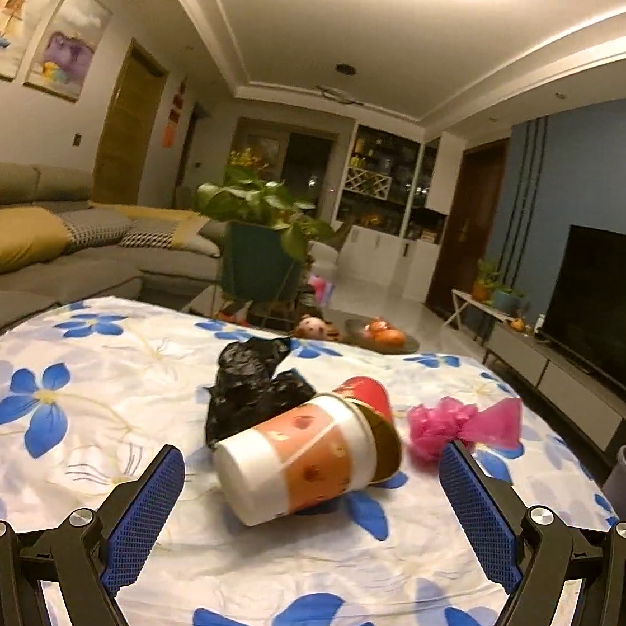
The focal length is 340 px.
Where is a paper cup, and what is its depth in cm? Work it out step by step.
Location: (314, 453)
Opposite edges: (281, 414), (313, 505)
Span in the image = √((313 - 281)² + (505 - 414)²) = 96 px
True span ≈ 5.6 cm
Depth = focal length × true span / span in the image = 340 × 5.6 / 96 = 19.8 cm
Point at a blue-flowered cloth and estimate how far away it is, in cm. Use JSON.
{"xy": [351, 612], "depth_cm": 14.2}
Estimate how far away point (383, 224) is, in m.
4.701
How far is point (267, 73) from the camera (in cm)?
321.6
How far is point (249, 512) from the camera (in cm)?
16.3
